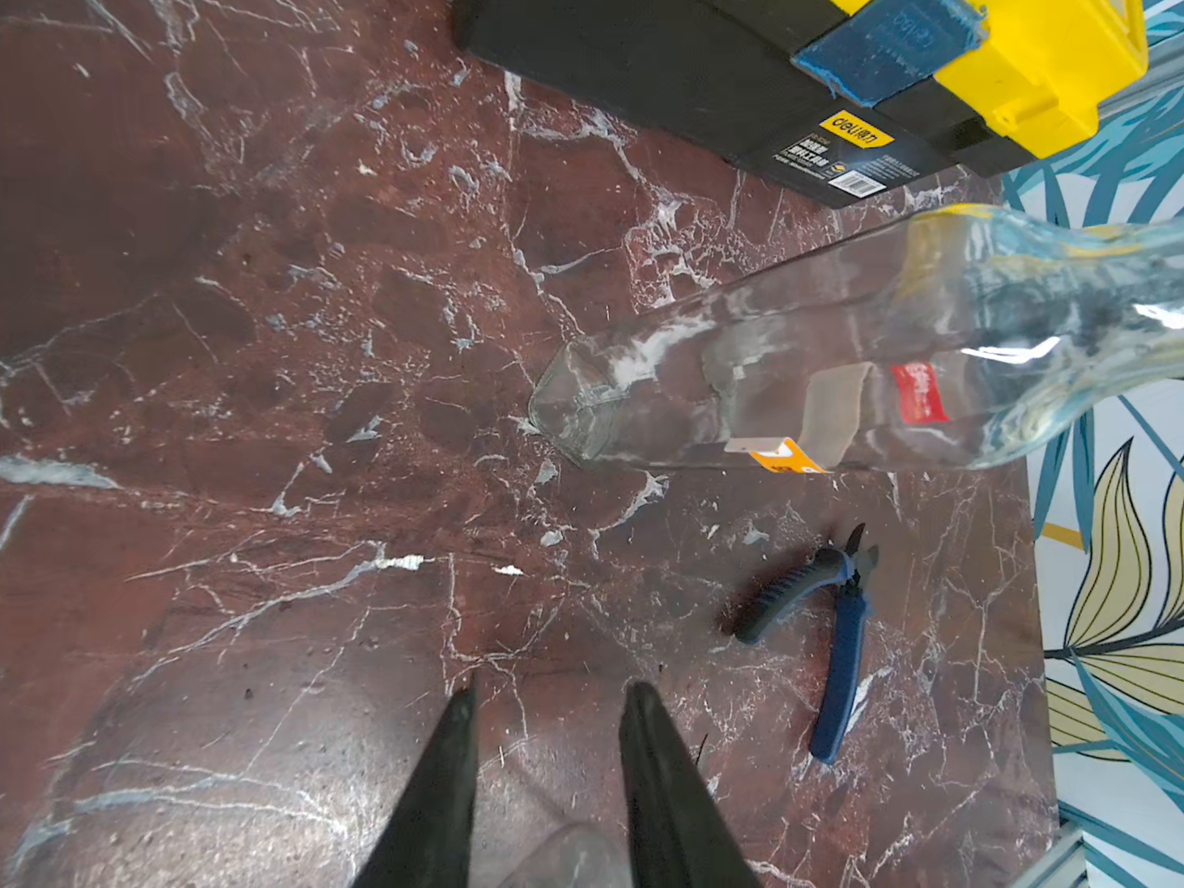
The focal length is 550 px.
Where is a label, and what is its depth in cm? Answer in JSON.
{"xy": [917, 376], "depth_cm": 13.7}
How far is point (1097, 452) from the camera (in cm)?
58.8
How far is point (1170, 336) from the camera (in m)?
0.112
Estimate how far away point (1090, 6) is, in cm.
24.7
